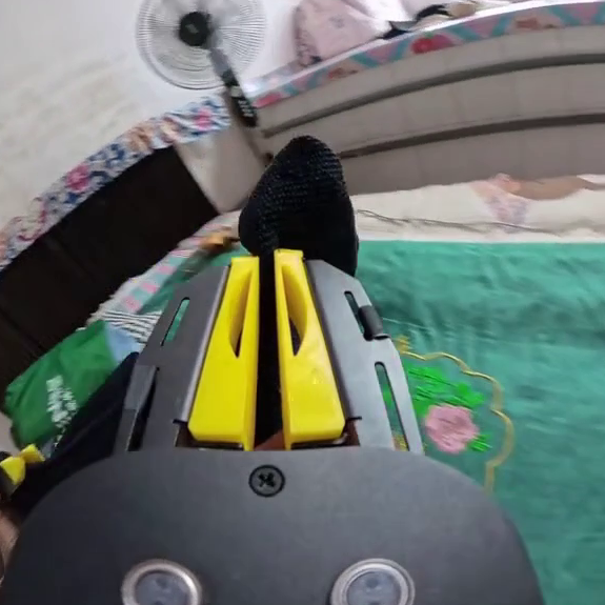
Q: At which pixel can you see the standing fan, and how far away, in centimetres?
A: (x=201, y=23), 62.6cm
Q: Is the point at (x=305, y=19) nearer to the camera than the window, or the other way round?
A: I don't see any window in this image.
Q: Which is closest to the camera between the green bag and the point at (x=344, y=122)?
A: The green bag
